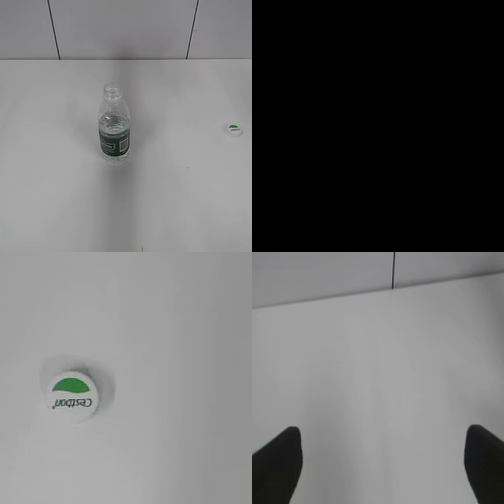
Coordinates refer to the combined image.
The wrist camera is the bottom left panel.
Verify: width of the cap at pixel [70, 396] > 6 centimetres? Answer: Nope
